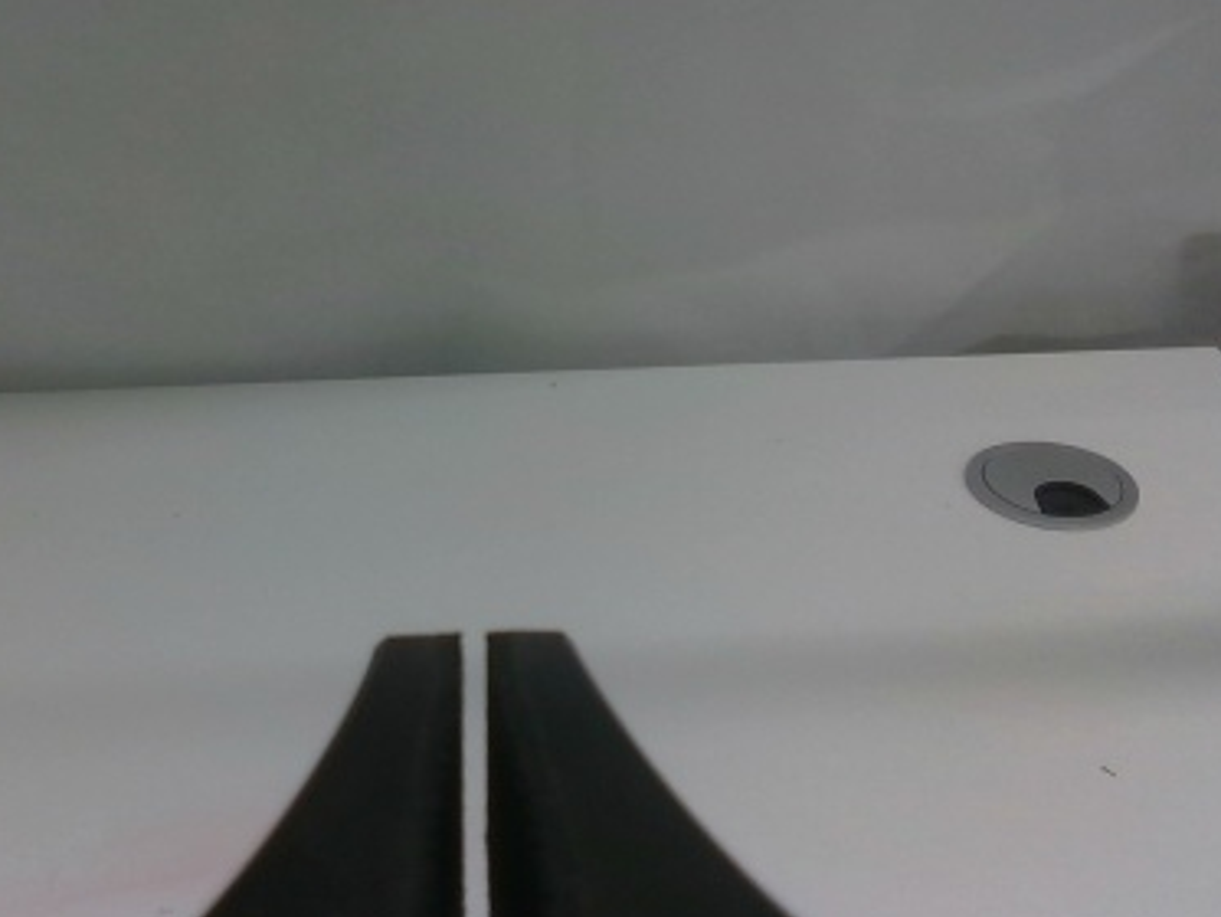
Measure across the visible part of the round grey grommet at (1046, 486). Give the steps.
Actual size ≈ 5.6 cm
Edges: (967, 486), (1134, 486)
Apparent size = 1134 - 967 = 167 px
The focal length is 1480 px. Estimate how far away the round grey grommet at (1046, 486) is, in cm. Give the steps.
Distance = focal length · actual size / apparent size = 1480 · 5.6 / 167 = 49.6 cm
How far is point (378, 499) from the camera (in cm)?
52.8
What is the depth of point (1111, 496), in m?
0.500
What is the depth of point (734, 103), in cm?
57.4
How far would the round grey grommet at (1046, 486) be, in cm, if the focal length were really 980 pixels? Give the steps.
Distance = focal length · actual size / apparent size = 980 · 5.6 / 167 = 32.9 cm
